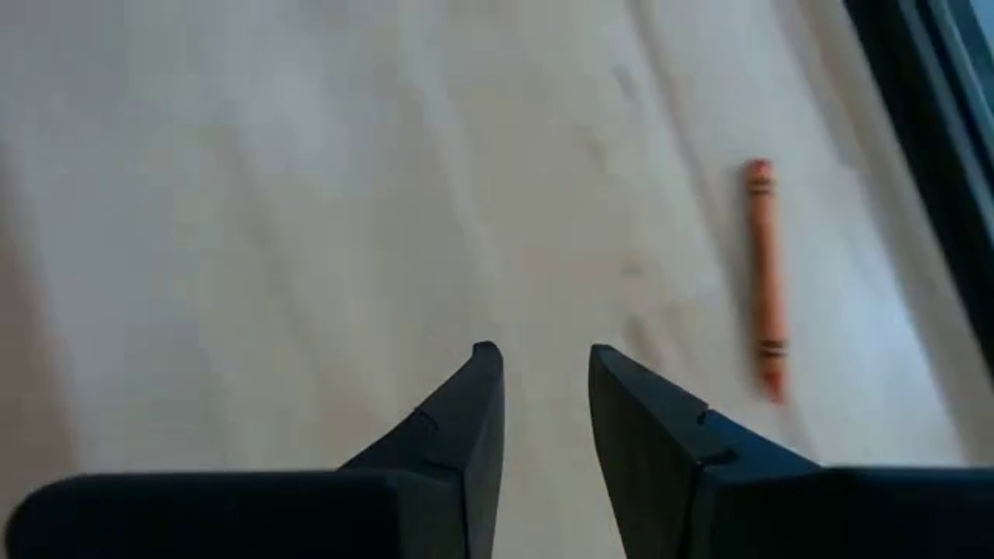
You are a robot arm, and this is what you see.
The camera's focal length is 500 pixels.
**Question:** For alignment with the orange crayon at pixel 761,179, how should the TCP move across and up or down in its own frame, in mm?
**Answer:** You'd move 86mm to the right and 25mm up.

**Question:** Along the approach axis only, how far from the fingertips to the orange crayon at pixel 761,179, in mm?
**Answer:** Looks like 95mm.

